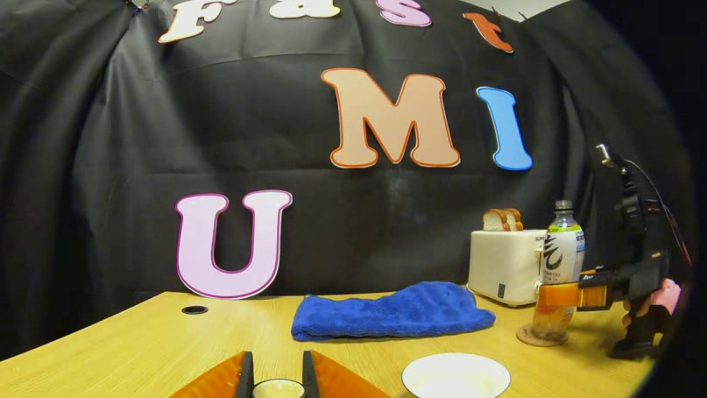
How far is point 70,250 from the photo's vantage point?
13.70 inches

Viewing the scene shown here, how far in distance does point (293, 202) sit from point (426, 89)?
50.3cm

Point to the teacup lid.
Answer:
[279, 392]

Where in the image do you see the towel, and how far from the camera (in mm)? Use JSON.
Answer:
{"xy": [393, 312], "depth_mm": 406}

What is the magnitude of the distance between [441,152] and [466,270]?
34.9 centimetres

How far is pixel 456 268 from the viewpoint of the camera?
69.3 cm

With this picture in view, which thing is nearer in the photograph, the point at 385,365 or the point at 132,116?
the point at 385,365

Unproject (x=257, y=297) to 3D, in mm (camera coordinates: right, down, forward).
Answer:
(-217, 261, 586)

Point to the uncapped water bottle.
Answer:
(560, 257)

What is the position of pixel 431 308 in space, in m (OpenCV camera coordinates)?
(0.137, 0.193, 0.416)

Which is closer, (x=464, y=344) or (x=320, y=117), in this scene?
(x=464, y=344)

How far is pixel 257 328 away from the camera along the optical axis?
38.2 cm

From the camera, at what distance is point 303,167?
66.4 centimetres

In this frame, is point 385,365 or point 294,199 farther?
point 294,199

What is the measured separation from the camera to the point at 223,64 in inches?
25.97

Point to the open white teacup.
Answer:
(456,377)

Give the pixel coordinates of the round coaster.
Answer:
(534, 340)

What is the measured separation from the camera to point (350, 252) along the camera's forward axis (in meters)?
0.658

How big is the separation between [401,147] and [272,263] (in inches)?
17.68

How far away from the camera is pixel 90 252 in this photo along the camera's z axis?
1.300 feet

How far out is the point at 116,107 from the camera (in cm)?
49.2

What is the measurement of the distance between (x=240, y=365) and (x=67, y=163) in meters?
0.615
